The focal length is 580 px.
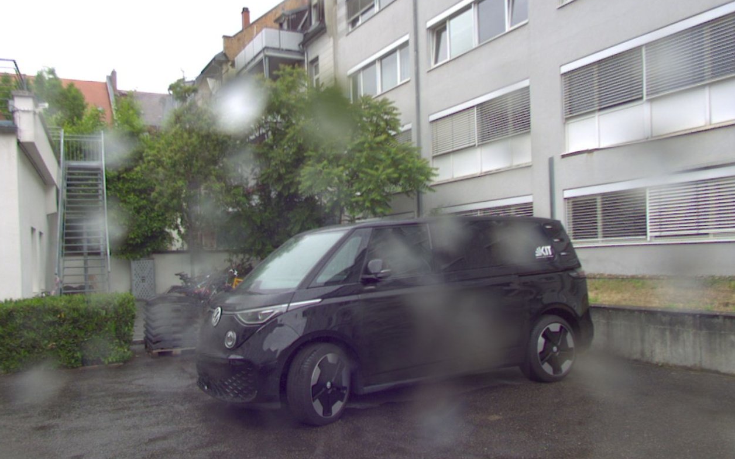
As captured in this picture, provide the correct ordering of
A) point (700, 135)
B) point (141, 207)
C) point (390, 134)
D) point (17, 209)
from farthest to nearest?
point (141, 207), point (390, 134), point (700, 135), point (17, 209)

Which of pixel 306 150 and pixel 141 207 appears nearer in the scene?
pixel 306 150

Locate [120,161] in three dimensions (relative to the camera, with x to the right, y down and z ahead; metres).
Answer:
(-9.05, -2.47, 20.51)

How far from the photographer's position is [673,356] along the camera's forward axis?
296 inches

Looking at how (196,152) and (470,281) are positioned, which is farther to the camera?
(196,152)

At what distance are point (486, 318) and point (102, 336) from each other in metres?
5.47

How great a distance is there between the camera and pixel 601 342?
317 inches

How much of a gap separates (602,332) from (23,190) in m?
9.66

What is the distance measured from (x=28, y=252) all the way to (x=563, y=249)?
9323mm

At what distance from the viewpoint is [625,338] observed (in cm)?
805

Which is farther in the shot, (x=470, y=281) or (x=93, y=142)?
(x=93, y=142)

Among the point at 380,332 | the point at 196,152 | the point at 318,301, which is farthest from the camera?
the point at 196,152

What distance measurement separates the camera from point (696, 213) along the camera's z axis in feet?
42.9

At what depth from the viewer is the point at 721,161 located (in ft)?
41.1

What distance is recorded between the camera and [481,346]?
6083 millimetres

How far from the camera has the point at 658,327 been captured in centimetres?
768

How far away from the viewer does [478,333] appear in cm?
617

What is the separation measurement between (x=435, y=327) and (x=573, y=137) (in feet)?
36.8

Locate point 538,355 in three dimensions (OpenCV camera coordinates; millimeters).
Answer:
(1833, 1338, 6621)

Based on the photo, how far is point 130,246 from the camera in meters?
20.1

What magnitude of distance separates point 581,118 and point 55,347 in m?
13.0

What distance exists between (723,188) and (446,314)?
9.33 meters

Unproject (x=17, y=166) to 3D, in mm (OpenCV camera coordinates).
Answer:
(-6011, -1071, 9394)
